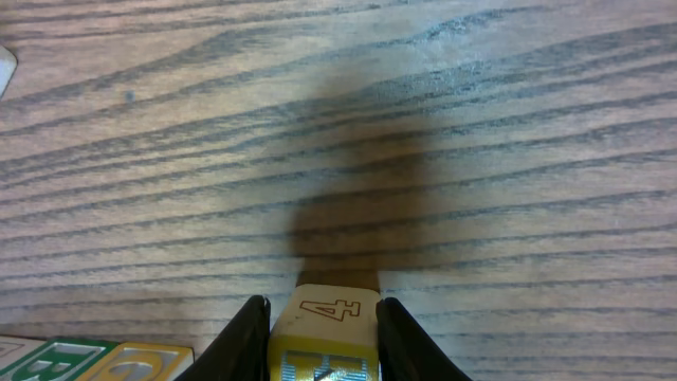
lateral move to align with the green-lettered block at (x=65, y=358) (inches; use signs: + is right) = -3.9
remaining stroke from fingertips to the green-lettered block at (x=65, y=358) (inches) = 0.6
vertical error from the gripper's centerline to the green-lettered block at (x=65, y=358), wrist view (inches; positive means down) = 1.4
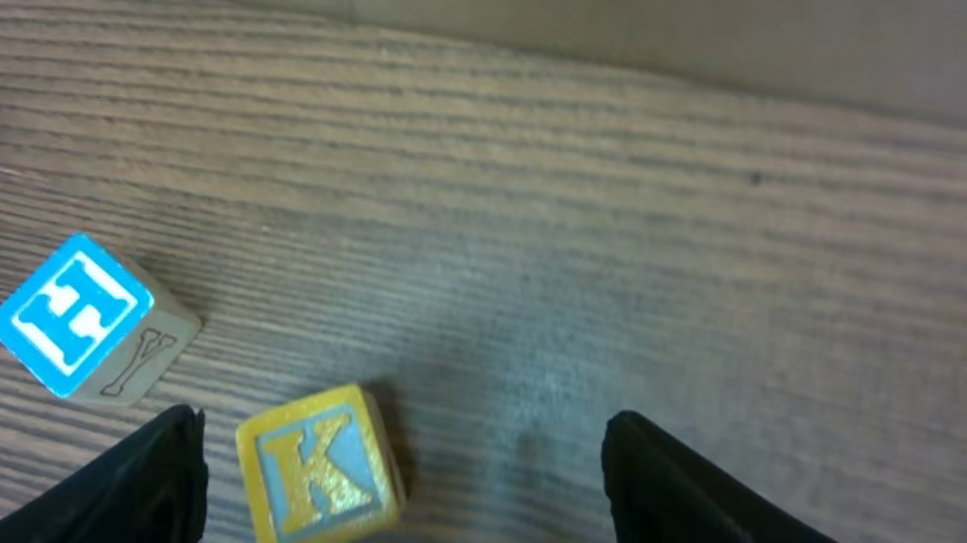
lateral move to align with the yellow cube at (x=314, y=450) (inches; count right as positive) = -0.9
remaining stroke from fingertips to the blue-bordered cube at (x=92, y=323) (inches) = 1.5
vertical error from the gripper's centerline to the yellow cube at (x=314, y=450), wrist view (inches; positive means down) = 0.9
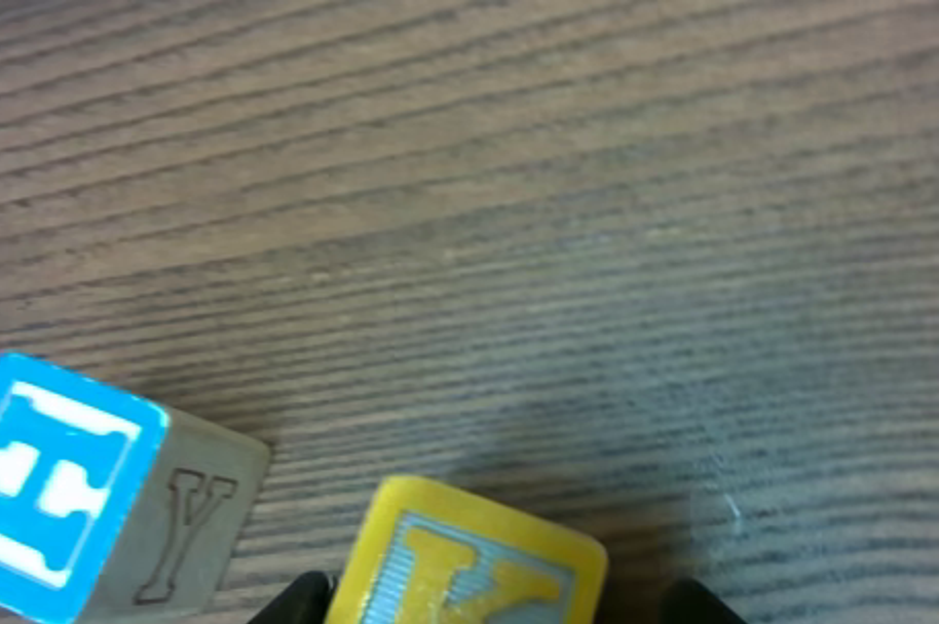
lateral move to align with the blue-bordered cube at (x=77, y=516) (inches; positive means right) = -2.3
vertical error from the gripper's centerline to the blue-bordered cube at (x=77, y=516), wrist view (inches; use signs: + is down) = -0.7
